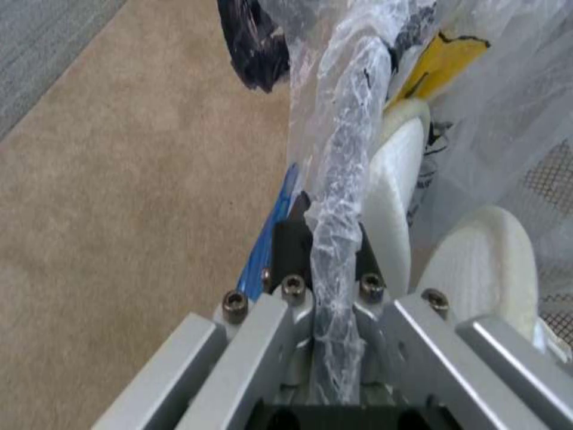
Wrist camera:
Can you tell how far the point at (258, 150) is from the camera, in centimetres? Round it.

Roughly 57 centimetres from the viewpoint.

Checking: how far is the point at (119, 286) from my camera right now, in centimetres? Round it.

The depth is 41 centimetres.

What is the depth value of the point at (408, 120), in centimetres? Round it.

15 centimetres or so.

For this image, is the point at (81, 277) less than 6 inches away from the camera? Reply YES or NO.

NO

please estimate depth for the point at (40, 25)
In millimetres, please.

Maybe 632 millimetres.

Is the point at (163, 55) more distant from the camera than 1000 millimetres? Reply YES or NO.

NO

